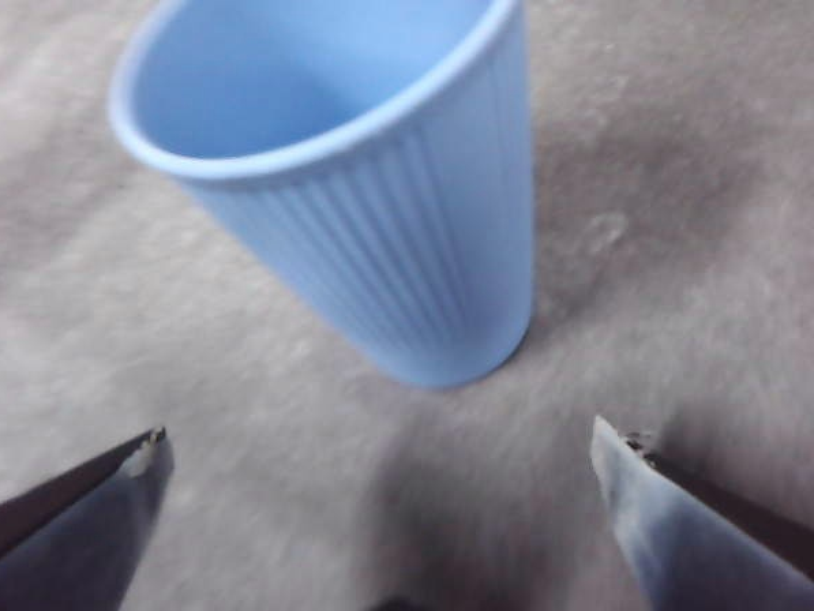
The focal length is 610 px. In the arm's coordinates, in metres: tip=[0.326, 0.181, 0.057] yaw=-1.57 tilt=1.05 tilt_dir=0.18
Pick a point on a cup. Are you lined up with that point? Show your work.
Cup: at (348, 132)
Where the gripper would land if it went straight down: (431, 513)
Offset right in the image: about 0.013 m, ignoring height (the point only appears left of the landing spot because of the viewpoint)
Offset up in the image: about 0.016 m
Image right, in the arm's axes = (cos(yaw), sin(yaw)) = (cos(-1.57), sin(-1.57)) = (0.001, -1.000)
Image up, in the arm's axes = (-sin(yaw), cos(yaw)) = (1.000, 0.001)
Move = offset right * image right + offset up * image up = 0.013 * (0.001, -1.000) + 0.016 * (1.000, 0.001) = (0.016, -0.013) m
Target = tip + move = (0.326, 0.181) + (0.016, -0.013) = (0.342, 0.168) m
Length of the move = sqrt(0.016^2 + (-0.013)^2) = 0.021 m
Lined up (within 0.02 m)? 0.021 >= 0.02, so no
